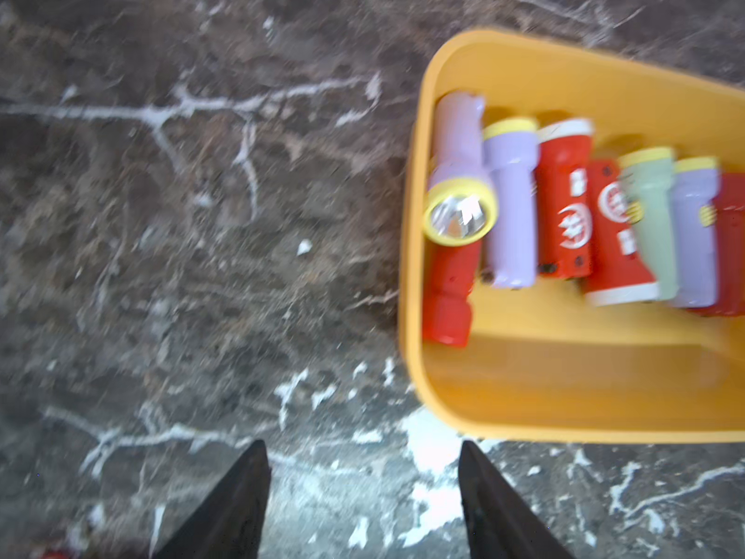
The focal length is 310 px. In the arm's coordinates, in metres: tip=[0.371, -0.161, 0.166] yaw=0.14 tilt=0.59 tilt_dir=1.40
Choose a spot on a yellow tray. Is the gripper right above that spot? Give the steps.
Yellow tray: at (603, 426)
Spot straight below the gripper: (325, 364)
Error right in the image ≈ 0.182 m
Error up in the image ≈ -0.034 m
Image right, in the arm's axes = (cos(yaw), sin(yaw)) = (cos(0.14), sin(0.14)) = (0.990, 0.140)
Image up, in the arm's axes = (-sin(yaw), cos(yaw)) = (-0.140, 0.990)
Move = error right × image right + error up × image up = 0.182 × (0.990, 0.140) + (-0.034) × (-0.140, 0.990) = (0.185, -0.008) m
Goal = tip + move = (0.371, -0.161) + (0.185, -0.008) = (0.556, -0.169) m
Length of the move = √(0.185² + (-0.008)²) = 0.185 m
Lined up (within 0.02 m)? 0.185 ≥ 0.02, so no
